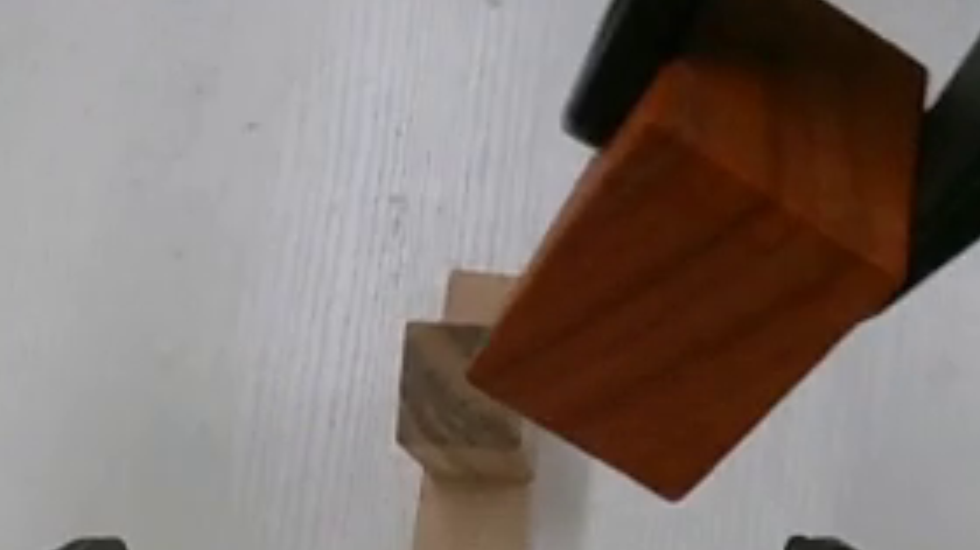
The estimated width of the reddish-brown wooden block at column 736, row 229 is 0.031 m.
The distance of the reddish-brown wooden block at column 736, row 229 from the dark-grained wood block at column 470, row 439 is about 0.222 m.
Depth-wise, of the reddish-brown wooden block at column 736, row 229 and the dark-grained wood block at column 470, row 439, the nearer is the reddish-brown wooden block.
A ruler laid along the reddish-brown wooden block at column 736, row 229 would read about 0.058 m.
